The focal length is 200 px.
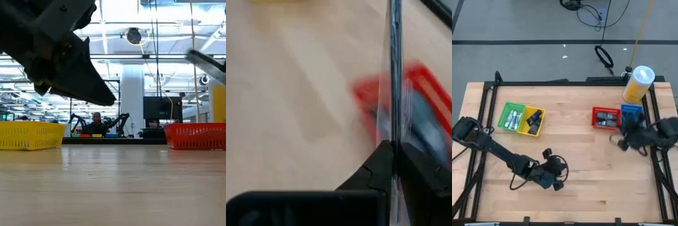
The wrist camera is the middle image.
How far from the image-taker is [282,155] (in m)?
0.277

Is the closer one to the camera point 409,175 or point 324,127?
point 409,175

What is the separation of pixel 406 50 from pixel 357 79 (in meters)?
0.127

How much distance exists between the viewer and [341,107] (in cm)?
31.5

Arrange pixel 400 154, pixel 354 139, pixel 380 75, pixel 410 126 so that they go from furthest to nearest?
pixel 380 75
pixel 354 139
pixel 410 126
pixel 400 154

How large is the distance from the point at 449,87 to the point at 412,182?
1.074 feet

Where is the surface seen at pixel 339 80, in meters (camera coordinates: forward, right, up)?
(0.339, 0.003, 0.054)

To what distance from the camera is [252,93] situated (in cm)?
32.0

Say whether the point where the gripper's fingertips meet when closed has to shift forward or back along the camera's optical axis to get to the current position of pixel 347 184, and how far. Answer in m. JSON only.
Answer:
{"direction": "back", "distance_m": 0.042}

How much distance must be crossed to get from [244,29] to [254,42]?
36mm

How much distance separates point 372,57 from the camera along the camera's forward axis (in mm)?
367

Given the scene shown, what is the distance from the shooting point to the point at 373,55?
370 mm

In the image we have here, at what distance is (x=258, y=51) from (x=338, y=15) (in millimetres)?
170

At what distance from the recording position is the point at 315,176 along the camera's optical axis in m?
0.265

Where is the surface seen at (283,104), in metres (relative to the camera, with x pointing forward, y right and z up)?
(0.314, -0.078, 0.012)

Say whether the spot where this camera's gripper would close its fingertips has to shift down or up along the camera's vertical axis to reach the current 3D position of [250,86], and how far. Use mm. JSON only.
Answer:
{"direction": "up", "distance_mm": 59}

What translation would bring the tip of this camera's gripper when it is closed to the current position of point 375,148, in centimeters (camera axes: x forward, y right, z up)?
(17.8, 2.2, -3.1)

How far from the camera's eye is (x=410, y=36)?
40.2cm

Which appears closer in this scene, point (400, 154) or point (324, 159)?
point (400, 154)

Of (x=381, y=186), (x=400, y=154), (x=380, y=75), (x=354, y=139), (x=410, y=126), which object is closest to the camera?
(x=381, y=186)

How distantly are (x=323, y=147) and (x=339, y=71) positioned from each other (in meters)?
0.133

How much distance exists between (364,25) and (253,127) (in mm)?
279

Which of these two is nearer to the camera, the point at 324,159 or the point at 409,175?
the point at 409,175

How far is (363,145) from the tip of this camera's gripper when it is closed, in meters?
0.183

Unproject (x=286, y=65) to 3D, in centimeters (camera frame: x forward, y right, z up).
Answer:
(34.9, -8.3, 7.7)

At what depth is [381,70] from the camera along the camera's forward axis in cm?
35.4

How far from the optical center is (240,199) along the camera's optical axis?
39 mm
